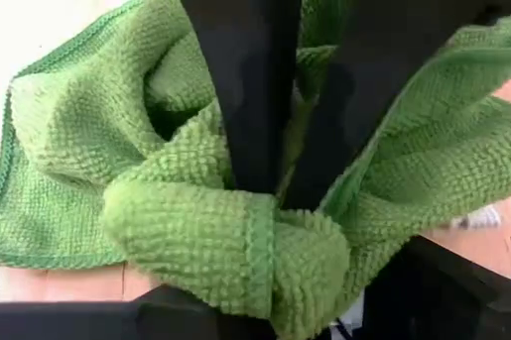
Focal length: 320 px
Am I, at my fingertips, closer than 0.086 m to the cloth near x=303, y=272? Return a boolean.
true

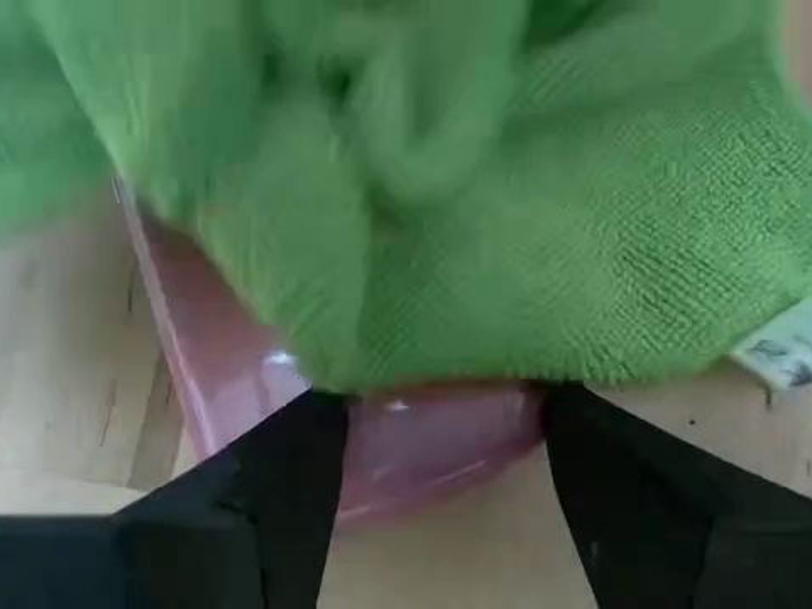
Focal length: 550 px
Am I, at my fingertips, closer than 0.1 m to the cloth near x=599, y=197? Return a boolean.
true

